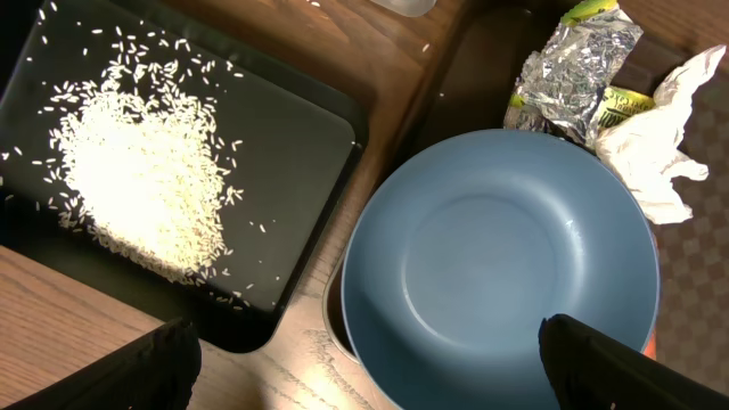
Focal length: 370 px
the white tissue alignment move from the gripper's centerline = 18.0 cm to the right, 0.1 cm up
